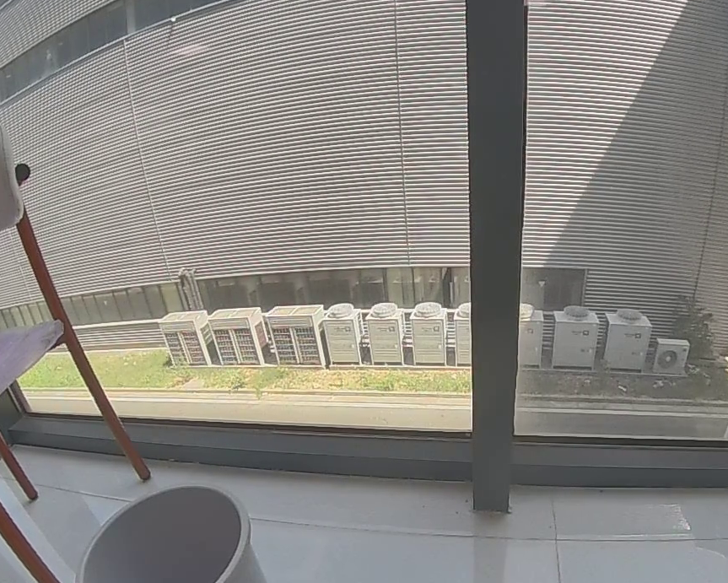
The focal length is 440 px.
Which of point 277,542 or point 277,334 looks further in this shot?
point 277,334

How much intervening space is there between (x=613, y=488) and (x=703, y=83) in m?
0.742

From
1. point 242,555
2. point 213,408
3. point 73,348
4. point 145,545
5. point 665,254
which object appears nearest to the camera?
point 242,555

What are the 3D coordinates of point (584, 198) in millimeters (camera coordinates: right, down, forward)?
(354, -170, 684)

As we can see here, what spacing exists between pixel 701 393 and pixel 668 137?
499mm

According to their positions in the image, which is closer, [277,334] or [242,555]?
[242,555]

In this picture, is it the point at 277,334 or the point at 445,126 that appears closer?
the point at 445,126

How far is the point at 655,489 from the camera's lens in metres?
0.653

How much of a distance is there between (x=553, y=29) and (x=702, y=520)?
0.877 meters

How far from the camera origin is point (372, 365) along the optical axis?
872mm

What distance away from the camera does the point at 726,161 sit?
58.2 centimetres

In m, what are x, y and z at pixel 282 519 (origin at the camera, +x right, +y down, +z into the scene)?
(-0.172, 0.418, 0.766)

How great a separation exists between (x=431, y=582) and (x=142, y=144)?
969mm

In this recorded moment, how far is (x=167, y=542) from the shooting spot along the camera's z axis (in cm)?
54.8

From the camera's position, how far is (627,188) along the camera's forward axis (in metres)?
0.655

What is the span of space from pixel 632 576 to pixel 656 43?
853 millimetres

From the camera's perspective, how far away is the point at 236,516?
503 mm

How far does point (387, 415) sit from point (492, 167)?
22.16 inches

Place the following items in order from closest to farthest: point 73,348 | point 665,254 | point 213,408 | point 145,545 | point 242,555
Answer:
point 242,555 → point 145,545 → point 665,254 → point 73,348 → point 213,408

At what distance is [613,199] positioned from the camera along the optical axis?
2.191ft

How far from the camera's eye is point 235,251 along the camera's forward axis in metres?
0.891

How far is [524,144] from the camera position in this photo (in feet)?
1.661

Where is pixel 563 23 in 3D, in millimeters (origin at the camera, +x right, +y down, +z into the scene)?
(280, -437, 616)
